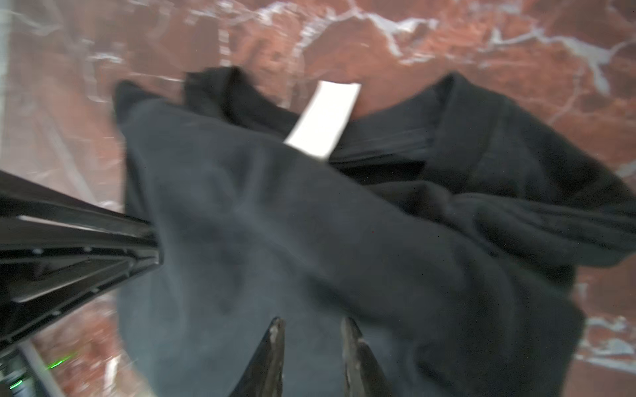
What's farther from the viewpoint: point (412, 126) or point (112, 337)? -> point (112, 337)
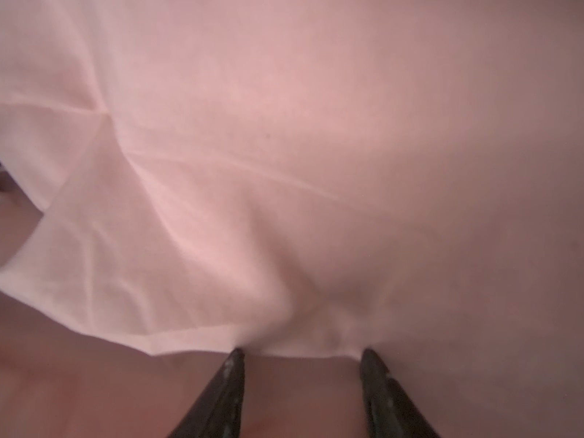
What's farther from the viewpoint: point (204, 269) or point (577, 193)? -> point (204, 269)
